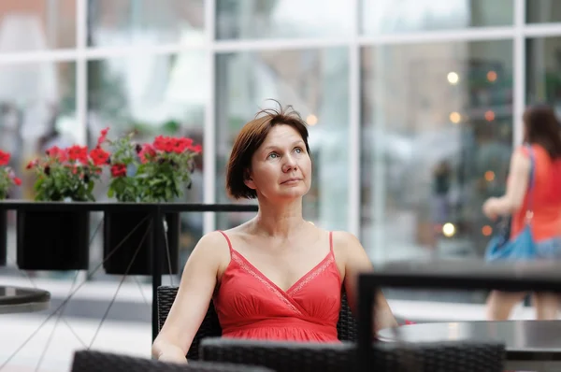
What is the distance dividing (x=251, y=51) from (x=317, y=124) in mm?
872

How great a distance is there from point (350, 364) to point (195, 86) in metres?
10.4

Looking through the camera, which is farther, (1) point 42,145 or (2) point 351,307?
(1) point 42,145

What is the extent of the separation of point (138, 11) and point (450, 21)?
3036mm

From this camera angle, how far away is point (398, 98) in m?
12.1

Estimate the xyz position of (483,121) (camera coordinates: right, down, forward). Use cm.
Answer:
(154, -49, 1181)

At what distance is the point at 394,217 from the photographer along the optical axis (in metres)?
12.2

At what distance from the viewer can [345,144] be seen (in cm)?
1246

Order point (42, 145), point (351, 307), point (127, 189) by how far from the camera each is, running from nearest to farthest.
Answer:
1. point (351, 307)
2. point (127, 189)
3. point (42, 145)

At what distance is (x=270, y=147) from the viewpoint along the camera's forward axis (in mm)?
4281

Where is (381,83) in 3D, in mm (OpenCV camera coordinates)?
(796, -804, 12245)

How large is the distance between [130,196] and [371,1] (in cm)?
552

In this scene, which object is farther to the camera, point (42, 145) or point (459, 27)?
point (42, 145)

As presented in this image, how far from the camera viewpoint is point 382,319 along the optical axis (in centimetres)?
412

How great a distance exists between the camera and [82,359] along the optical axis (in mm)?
2806

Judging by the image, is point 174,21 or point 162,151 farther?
point 174,21

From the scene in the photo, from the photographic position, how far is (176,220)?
6.73 meters

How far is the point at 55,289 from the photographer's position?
45.7 feet

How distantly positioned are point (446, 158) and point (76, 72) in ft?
12.4

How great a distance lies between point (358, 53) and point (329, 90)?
39 cm

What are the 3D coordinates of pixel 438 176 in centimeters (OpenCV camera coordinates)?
(121, -8, 1199)

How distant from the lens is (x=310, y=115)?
41.2 feet

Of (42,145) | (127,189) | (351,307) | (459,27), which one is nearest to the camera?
(351,307)
